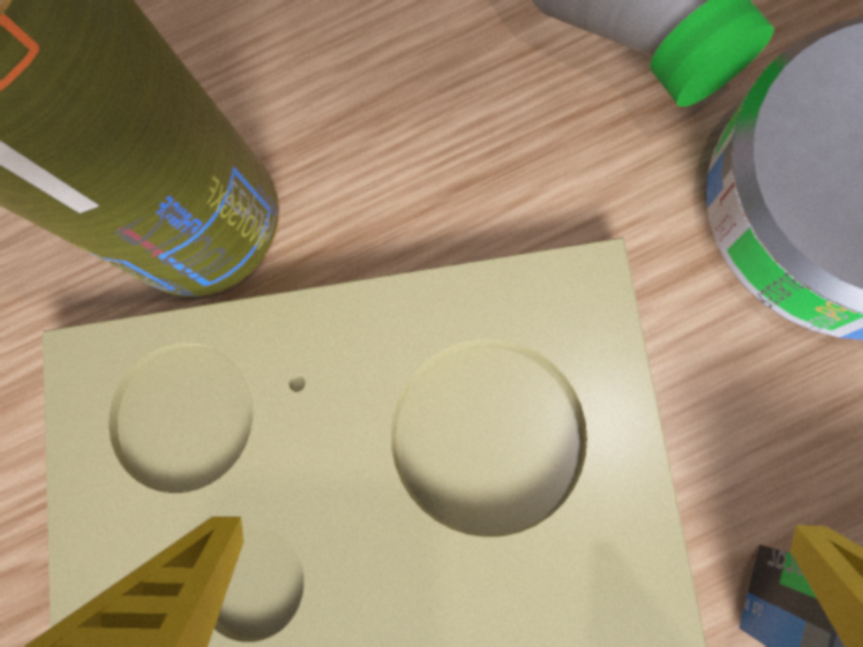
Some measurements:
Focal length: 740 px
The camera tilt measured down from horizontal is 77 deg.
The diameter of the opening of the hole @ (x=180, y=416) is 0.044 metres.
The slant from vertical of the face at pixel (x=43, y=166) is 0 deg.
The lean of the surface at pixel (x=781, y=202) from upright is 90 deg.
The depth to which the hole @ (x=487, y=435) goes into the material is 0.010 metres.
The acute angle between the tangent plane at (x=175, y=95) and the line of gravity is 0 deg.
